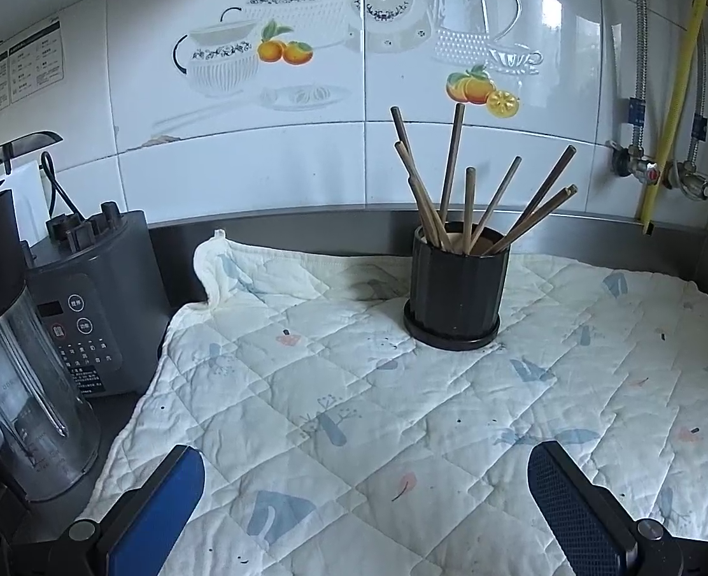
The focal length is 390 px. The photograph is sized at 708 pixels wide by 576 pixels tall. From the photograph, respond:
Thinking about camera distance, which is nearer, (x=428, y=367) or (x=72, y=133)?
(x=428, y=367)

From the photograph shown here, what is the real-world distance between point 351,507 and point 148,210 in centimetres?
45.5

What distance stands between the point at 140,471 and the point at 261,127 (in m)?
0.401

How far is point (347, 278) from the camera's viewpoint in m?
0.505

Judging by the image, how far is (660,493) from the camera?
8.58 inches

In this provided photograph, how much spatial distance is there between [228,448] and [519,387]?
0.279m

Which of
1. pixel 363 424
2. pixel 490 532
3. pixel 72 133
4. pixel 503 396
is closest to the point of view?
pixel 490 532

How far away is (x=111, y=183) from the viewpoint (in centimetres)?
45.8

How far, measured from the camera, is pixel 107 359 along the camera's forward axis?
13.00 inches

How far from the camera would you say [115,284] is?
0.323 m

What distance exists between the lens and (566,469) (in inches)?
3.26

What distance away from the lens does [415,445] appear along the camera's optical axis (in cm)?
29.8

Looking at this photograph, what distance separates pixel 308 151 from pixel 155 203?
0.726ft

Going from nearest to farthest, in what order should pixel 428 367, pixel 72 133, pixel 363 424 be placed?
pixel 363 424, pixel 428 367, pixel 72 133

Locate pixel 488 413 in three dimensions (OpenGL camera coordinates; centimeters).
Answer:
(12.2, -11.1, -32.7)

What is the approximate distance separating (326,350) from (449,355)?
13.1 cm

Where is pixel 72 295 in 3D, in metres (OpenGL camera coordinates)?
(-0.259, 0.001, -0.294)

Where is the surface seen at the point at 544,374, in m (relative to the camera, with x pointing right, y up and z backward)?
(0.199, -0.087, -0.369)

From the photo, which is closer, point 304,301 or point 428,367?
point 428,367

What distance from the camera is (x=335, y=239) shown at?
0.495 metres

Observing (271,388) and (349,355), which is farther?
(349,355)

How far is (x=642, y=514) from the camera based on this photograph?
20.7 centimetres
